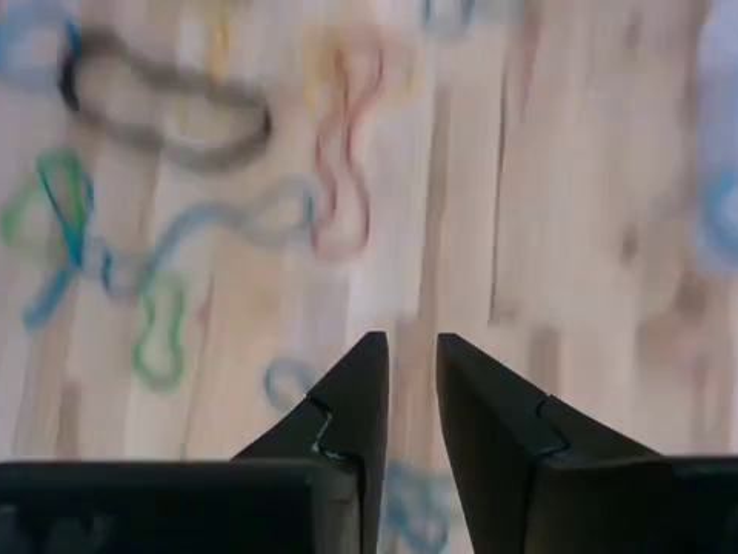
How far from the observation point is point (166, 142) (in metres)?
0.333

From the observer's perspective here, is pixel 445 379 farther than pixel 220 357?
No

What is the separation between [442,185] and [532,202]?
0.058 meters

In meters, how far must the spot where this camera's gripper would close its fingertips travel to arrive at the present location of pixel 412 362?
0.200

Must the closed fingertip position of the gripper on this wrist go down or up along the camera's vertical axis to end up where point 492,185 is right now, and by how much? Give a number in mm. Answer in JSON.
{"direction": "up", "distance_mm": 76}

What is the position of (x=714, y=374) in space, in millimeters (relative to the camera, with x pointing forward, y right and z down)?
(293, 205, 58)

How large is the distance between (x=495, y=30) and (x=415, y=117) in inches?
3.16

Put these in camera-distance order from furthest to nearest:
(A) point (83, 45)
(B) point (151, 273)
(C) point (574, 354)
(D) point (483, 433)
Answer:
1. (A) point (83, 45)
2. (B) point (151, 273)
3. (C) point (574, 354)
4. (D) point (483, 433)

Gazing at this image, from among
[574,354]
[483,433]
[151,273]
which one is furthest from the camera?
[151,273]

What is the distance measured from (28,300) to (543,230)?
1.094ft

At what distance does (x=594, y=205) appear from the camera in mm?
310

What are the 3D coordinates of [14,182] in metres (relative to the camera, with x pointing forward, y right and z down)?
(0.336, -0.239, -0.064)

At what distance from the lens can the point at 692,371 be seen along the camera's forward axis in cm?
29.4

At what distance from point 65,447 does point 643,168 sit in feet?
1.317

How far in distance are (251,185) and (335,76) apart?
9.2 centimetres

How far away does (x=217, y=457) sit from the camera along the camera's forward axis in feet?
1.001

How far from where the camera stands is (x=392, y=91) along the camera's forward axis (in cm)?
32.7

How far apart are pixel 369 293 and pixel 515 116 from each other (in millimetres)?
147

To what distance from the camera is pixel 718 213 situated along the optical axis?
303 millimetres

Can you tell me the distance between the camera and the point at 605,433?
0.211 feet

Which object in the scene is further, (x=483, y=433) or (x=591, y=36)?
(x=591, y=36)

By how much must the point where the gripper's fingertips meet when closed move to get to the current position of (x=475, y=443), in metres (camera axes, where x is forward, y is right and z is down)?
(-0.027, 0.006, 0.010)

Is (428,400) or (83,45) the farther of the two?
(83,45)

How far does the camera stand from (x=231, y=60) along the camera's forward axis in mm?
337

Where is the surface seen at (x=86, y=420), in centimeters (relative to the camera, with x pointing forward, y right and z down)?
(31.3, -17.6, 9.0)

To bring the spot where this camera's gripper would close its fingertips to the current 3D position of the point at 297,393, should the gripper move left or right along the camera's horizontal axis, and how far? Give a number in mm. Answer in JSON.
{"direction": "left", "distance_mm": 55}

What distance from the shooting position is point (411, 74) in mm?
328
